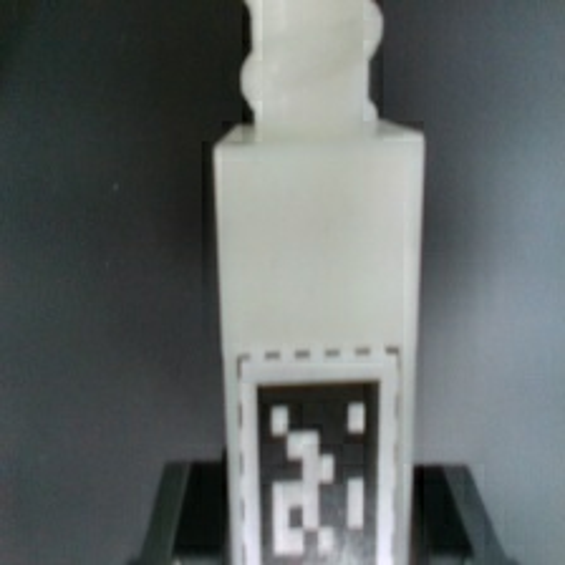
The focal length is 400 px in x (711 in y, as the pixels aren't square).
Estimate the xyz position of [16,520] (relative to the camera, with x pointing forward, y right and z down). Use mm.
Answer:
(117, -80, 40)

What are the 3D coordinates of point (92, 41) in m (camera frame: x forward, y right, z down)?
(0.098, -0.048, -0.033)

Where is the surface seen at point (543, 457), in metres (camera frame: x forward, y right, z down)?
(0.116, 0.075, 0.030)

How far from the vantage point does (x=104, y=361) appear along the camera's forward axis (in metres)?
0.11

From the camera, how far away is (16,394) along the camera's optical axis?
0.11 metres

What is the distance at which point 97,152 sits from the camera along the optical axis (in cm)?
10.2

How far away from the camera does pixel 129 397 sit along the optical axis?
0.11m

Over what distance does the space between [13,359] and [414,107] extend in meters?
0.12

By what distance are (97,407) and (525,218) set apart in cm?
12.1

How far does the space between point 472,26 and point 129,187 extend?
0.09m

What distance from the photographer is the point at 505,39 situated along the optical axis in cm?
10.0

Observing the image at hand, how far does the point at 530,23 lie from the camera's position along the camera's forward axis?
9.9cm

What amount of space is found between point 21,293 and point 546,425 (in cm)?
14.8

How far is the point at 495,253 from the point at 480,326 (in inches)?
0.47

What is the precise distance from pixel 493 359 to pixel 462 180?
3.0cm

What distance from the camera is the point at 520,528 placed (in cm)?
12.0

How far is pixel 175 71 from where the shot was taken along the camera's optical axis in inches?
3.92

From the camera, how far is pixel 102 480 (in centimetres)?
11.6
